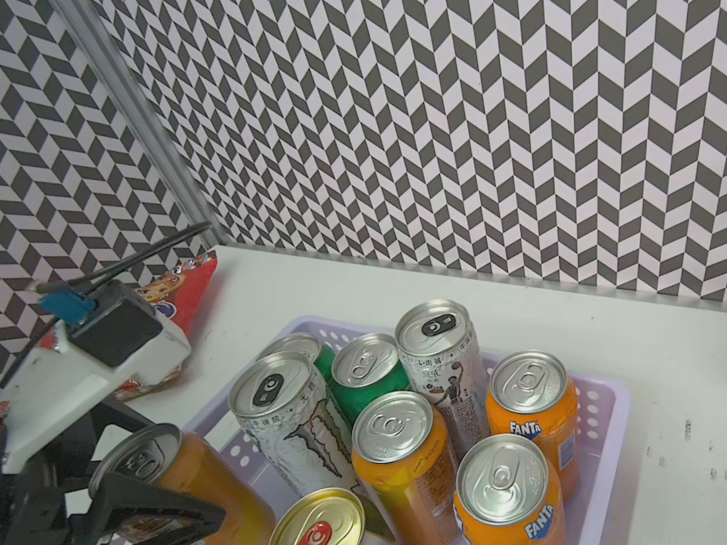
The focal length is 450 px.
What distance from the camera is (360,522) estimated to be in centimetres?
25.0

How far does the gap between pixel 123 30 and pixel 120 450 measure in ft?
2.024

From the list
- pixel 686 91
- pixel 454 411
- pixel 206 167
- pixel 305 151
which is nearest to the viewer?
pixel 454 411

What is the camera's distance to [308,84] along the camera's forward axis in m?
0.609

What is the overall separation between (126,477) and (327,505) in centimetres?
10.7

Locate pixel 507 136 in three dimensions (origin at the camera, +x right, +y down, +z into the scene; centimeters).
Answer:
(16.2, -14.2, 48.5)

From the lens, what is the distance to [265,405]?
1.016ft

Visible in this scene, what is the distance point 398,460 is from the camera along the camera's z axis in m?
0.272

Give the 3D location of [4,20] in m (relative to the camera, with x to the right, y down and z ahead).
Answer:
(-0.405, -0.272, 0.701)

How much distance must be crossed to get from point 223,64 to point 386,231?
0.930ft

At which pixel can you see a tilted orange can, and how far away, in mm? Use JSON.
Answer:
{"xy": [243, 539], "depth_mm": 316}

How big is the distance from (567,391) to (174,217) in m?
0.774

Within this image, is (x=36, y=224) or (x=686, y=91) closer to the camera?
(x=686, y=91)

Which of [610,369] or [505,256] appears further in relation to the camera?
[505,256]

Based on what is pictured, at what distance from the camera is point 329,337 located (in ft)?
1.539

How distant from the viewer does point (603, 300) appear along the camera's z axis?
18.34 inches

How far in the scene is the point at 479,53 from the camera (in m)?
0.462

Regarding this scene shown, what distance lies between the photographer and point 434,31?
0.478m
